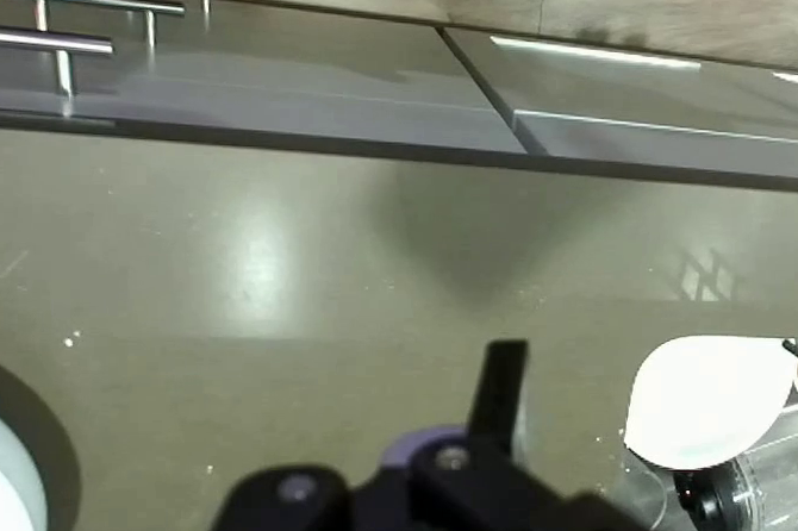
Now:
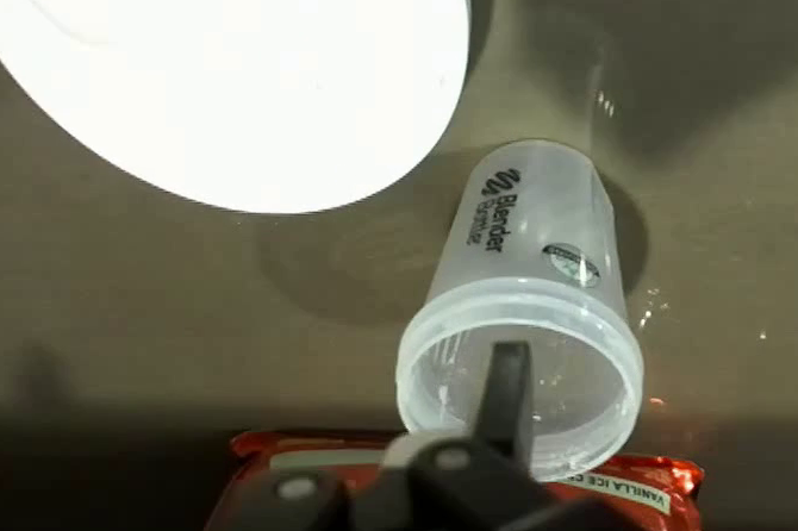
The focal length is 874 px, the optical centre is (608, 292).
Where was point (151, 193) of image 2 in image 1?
out of view
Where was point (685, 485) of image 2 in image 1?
out of view
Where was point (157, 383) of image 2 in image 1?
out of view
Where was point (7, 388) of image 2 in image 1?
out of view
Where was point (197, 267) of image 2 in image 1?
out of view
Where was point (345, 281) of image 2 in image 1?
out of view
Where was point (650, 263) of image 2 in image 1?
out of view
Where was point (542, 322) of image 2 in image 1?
out of view
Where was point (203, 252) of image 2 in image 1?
out of view
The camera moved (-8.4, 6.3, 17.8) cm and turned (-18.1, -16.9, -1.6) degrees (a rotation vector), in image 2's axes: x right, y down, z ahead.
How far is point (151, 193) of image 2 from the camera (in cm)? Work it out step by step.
In image 1: out of view, so can't triangulate
Estimated depth ≈ 41.9 cm
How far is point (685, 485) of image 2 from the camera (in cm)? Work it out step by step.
In image 1: out of view, so can't triangulate
Estimated depth ≈ 54.4 cm
